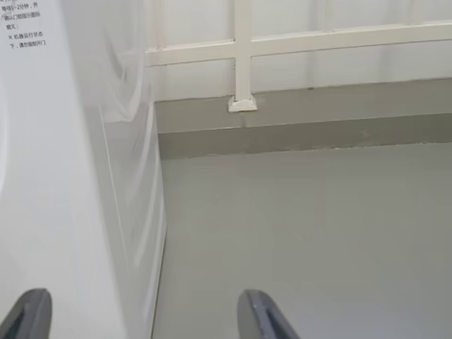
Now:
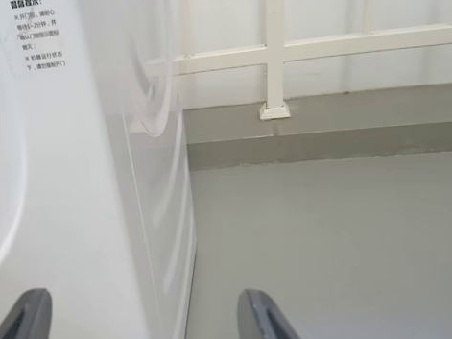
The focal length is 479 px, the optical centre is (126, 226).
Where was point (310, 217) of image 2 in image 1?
[273, 204]
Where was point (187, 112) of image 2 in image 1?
[159, 104]
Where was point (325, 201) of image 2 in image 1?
[288, 189]
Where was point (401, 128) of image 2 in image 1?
[360, 121]
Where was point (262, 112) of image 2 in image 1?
[230, 105]
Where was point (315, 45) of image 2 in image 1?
[281, 41]
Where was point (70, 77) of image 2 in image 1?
[49, 55]
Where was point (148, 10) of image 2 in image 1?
out of view
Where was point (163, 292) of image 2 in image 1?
[134, 265]
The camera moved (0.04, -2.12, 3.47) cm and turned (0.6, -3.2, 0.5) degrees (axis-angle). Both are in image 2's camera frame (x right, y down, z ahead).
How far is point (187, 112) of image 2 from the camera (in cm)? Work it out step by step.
In image 1: (159, 104)
Lens distortion: small
Corrected for the turn = (159, 104) rotated by (-0.6, 3.2, -0.5) degrees = (185, 108)
Disparity in y = 108 − 112 = -4 px, too small to triangulate
Depth by eye ≈ 123.4 cm
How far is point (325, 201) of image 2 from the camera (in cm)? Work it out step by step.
In image 1: (288, 189)
Lens distortion: small
Corrected for the turn = (288, 189) rotated by (-0.6, 3.2, -0.5) degrees = (318, 192)
Disparity in y = 192 − 201 = -9 px, too small to triangulate
Depth by eye ≈ 93.4 cm
